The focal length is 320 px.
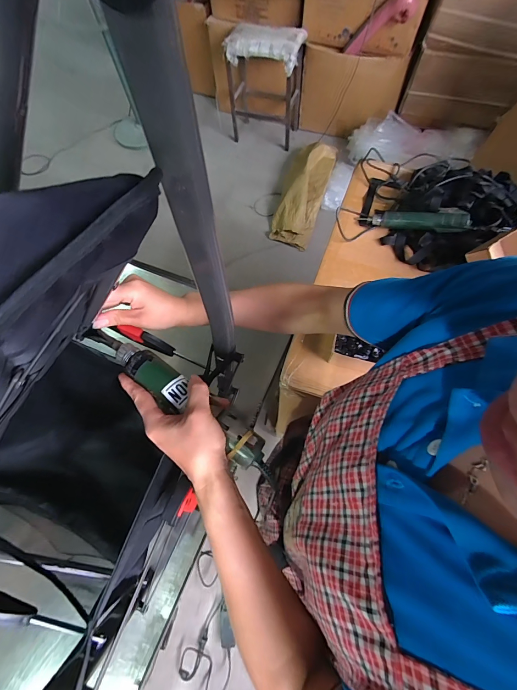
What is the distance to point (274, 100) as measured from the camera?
207.6 centimetres

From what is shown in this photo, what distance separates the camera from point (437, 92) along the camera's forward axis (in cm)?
187.0

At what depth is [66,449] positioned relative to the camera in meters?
0.562

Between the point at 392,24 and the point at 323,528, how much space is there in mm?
2549

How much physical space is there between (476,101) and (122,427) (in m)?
2.519

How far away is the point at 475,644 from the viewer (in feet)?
0.523

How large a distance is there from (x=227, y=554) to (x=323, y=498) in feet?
0.375

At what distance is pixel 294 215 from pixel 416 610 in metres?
1.922

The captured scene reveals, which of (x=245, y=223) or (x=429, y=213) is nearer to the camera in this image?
(x=429, y=213)

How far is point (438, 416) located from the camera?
22.4 cm

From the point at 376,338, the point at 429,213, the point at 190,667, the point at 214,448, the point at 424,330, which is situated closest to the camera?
the point at 424,330

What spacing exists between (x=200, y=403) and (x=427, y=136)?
2.447m

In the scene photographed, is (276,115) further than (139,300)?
Yes

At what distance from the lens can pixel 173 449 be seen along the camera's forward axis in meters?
0.330

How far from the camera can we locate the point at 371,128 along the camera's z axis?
204.3 centimetres

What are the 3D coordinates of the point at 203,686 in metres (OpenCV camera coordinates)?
(-0.189, 1.170, 1.096)

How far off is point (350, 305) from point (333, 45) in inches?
87.18

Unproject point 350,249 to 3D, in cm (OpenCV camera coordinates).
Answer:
(22.7, -23.5, 78.0)

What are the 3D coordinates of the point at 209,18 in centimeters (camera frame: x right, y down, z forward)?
(-29.5, -197.7, 190.4)

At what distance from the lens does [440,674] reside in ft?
0.541

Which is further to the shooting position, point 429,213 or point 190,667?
point 190,667

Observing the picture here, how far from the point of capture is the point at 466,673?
158 millimetres

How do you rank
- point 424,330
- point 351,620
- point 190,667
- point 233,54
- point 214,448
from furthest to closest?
point 233,54, point 190,667, point 214,448, point 424,330, point 351,620
